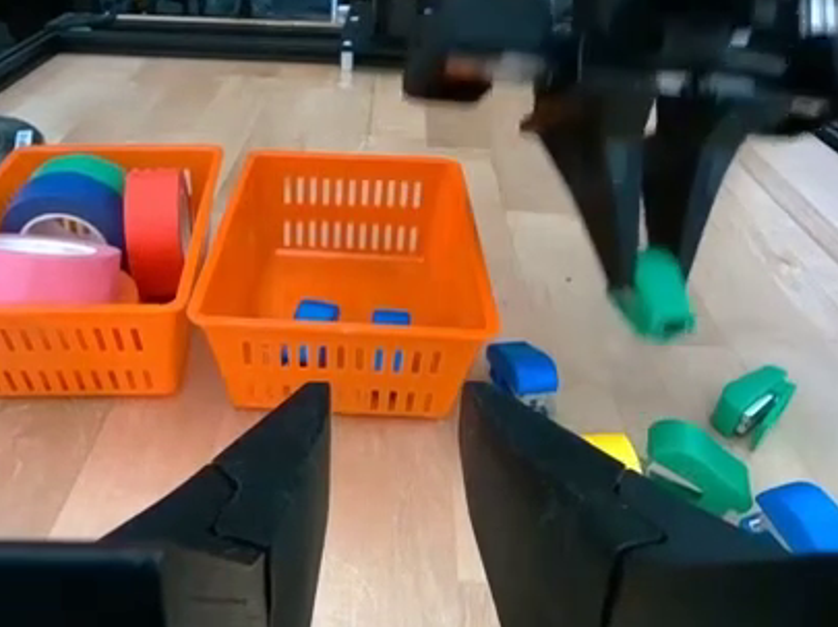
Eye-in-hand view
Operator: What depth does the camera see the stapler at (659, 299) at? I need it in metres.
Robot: About 0.25 m.
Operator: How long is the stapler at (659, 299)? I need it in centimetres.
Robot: 4 cm.
